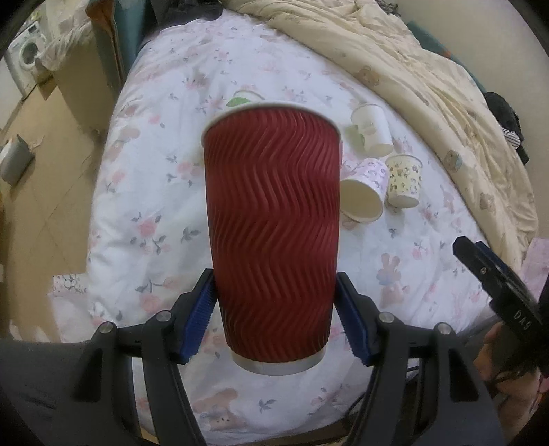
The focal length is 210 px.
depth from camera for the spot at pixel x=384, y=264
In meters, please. 0.268 m
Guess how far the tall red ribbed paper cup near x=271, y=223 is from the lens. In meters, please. 0.085 m
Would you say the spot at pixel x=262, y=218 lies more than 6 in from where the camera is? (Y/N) N
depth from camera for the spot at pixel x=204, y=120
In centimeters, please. 28.0 cm
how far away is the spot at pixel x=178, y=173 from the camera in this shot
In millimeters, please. 240 mm
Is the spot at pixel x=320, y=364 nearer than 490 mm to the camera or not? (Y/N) Y
